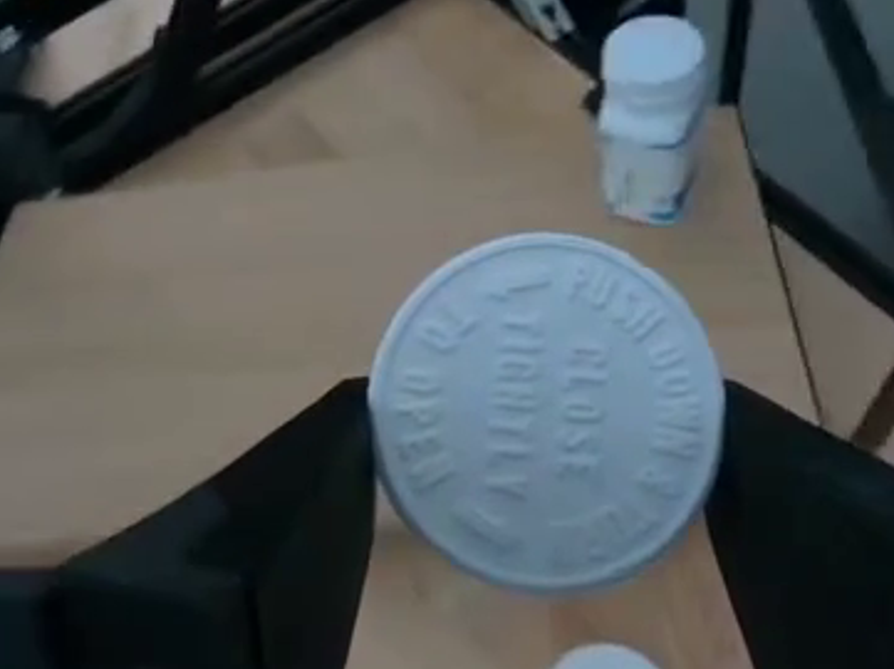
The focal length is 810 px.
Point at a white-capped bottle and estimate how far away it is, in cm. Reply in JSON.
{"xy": [655, 50], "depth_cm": 31.0}
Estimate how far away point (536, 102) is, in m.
0.487
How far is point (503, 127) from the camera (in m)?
0.481
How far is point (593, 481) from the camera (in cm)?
9.5
